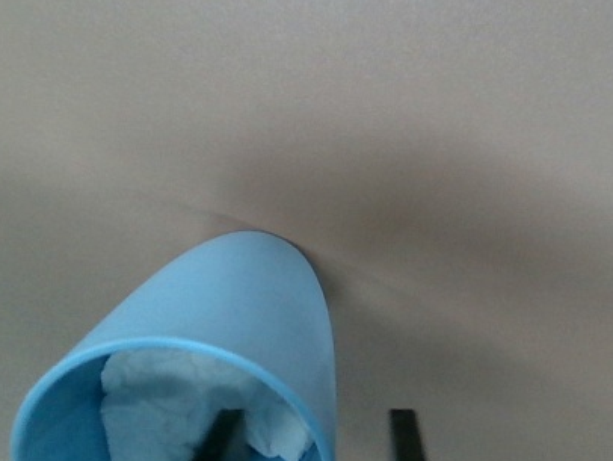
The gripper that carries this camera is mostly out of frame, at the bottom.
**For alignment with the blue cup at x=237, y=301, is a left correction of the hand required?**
Yes

